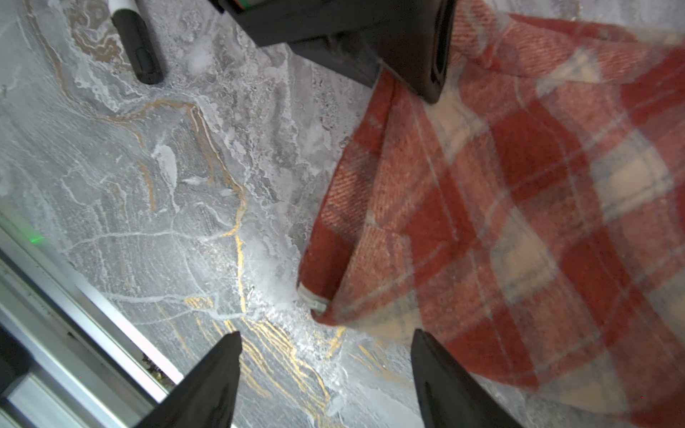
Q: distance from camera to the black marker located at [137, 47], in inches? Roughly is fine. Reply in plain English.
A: Around 5 inches.
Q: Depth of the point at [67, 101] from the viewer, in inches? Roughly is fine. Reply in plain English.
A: The point at [67, 101] sits about 6 inches away.
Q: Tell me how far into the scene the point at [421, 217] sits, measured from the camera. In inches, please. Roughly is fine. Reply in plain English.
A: The depth is 6 inches.
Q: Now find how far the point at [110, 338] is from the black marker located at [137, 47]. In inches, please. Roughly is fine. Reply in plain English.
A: Roughly 7 inches.
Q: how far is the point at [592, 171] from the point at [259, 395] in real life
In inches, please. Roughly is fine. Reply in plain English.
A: Just about 10 inches.
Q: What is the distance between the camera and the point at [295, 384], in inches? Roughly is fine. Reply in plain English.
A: The camera is 6 inches from the point at [295, 384].
